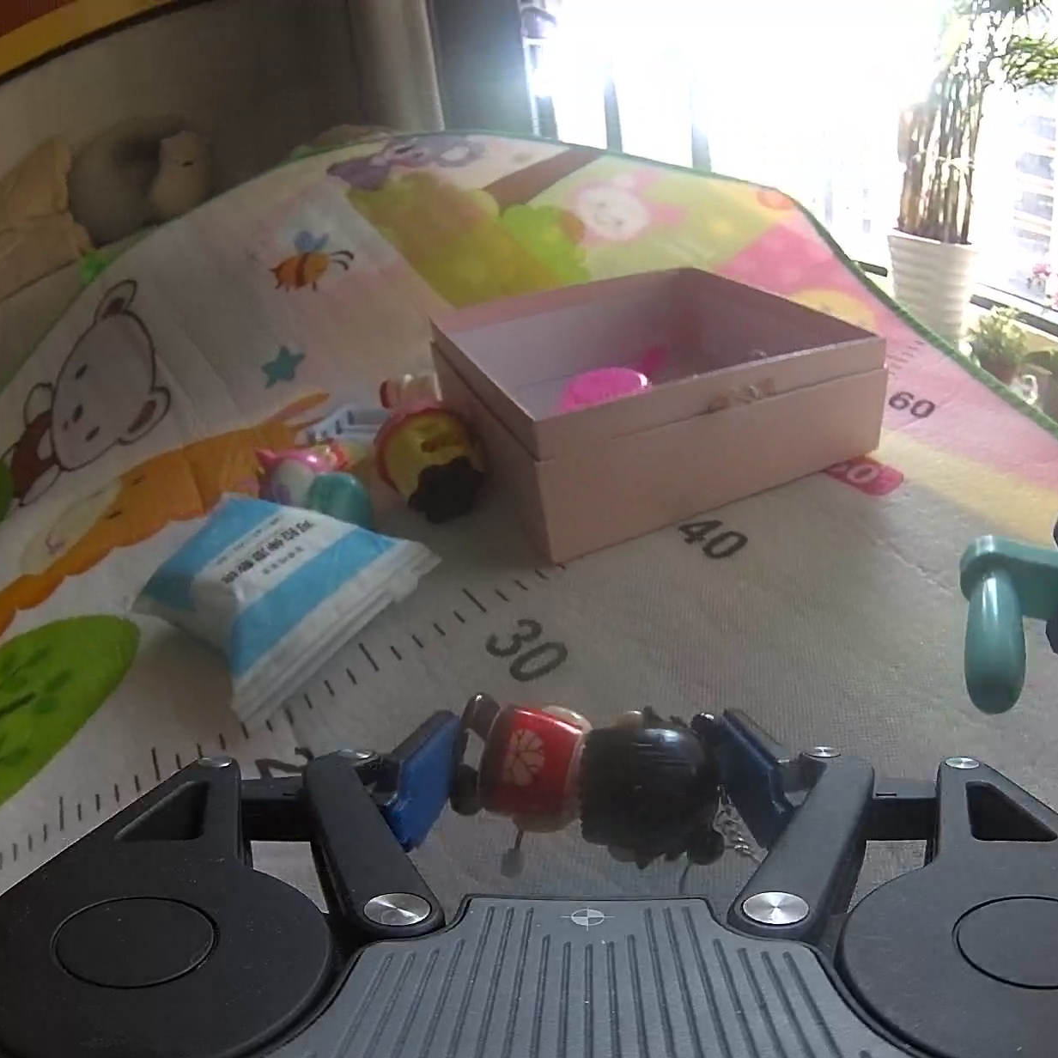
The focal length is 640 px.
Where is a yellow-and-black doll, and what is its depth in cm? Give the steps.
Location: (434, 452)
Edges: (389, 484), (459, 415)
Span in pixels = √((459 − 389)² + (484 − 415)²) = 98 px
Real span ≈ 4.8 cm
Distance from the camera = focal length × real span ÷ span in pixels = 640 × 4.8 ÷ 98 = 31.3 cm
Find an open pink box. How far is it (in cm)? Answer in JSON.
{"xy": [671, 428], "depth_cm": 26.2}
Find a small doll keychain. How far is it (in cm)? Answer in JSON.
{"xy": [583, 769], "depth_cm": 13.4}
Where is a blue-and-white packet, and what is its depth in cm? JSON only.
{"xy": [282, 594], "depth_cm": 21.8}
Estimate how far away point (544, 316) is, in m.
0.41
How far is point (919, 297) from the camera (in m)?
1.54
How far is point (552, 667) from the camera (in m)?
0.23
